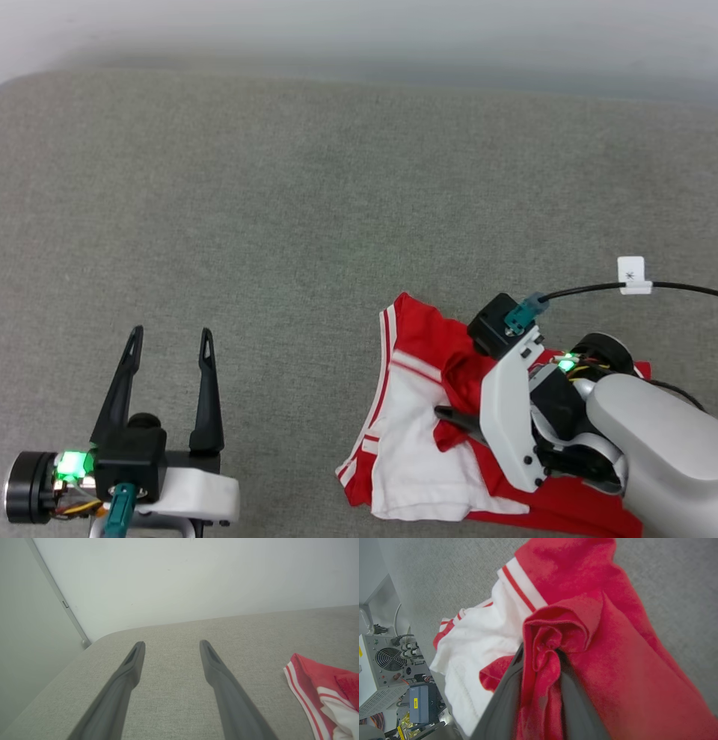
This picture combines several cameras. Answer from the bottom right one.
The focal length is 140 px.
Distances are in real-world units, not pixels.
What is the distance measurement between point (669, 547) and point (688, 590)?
0.107 feet

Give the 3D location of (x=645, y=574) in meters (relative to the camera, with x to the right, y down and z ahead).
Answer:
(0.075, -0.044, 0.093)

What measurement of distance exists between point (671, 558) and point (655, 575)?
0.016 meters

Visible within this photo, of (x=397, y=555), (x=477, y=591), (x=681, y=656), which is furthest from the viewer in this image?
(x=397, y=555)

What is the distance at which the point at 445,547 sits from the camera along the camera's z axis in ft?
0.481

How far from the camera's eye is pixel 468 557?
135 mm

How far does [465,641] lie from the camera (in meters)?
0.129

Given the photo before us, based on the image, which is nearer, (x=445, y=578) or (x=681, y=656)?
(x=681, y=656)

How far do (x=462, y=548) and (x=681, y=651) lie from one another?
0.669 feet

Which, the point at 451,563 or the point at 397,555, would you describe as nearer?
the point at 451,563

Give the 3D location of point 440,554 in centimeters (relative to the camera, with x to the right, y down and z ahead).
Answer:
(-10.8, -9.2, 14.8)

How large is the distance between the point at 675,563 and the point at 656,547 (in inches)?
0.66

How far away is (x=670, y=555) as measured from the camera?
90mm

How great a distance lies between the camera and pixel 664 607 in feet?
0.291

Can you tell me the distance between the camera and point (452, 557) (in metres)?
0.142

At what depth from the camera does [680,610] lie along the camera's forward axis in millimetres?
86

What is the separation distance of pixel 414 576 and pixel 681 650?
10.51 inches

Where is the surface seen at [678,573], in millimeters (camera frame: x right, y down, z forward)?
(96, -43, 88)

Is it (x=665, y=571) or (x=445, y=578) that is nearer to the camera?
(x=665, y=571)

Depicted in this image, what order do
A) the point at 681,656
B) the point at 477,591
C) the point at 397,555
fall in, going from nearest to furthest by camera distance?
1. the point at 681,656
2. the point at 477,591
3. the point at 397,555

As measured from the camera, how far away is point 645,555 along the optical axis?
0.094 m

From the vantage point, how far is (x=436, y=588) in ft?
0.491

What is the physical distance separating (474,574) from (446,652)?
82 mm
